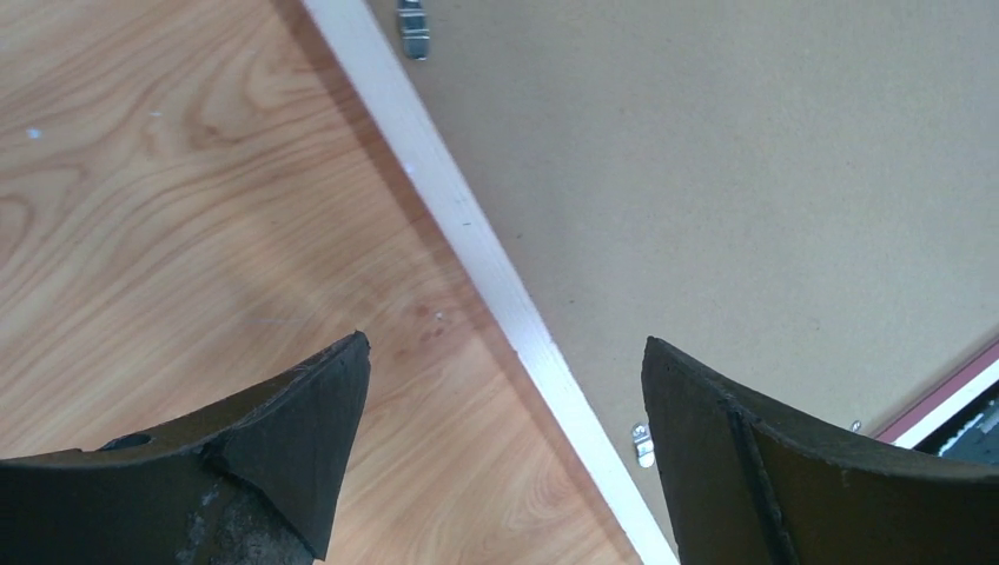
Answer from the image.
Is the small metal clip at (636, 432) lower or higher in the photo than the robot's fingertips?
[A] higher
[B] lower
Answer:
B
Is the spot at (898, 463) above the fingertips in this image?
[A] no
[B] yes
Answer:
A
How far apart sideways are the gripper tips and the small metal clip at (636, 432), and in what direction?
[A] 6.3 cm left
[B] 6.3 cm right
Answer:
B
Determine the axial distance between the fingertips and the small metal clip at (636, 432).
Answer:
1.9 cm.
